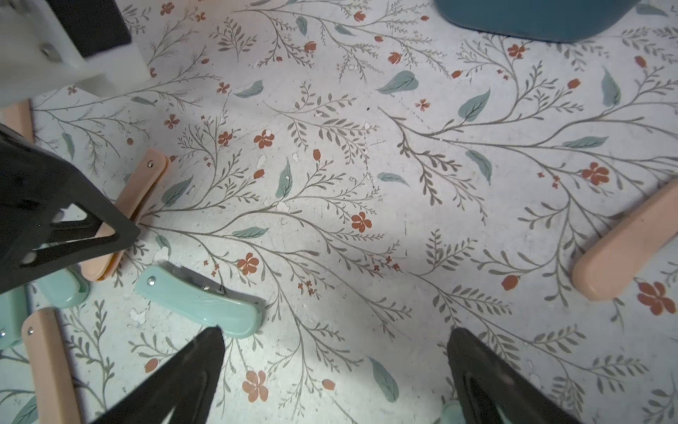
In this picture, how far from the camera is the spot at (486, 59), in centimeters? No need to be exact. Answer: Close to 20 cm.
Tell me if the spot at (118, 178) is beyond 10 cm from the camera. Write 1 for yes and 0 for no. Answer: 1
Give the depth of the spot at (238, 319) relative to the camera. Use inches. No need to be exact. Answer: Approximately 6 in.
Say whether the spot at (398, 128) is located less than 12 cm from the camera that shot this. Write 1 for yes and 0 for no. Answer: 0
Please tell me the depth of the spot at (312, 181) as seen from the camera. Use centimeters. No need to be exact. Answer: I'd say 19 cm.
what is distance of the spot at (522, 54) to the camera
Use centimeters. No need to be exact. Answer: It's roughly 19 cm from the lens.
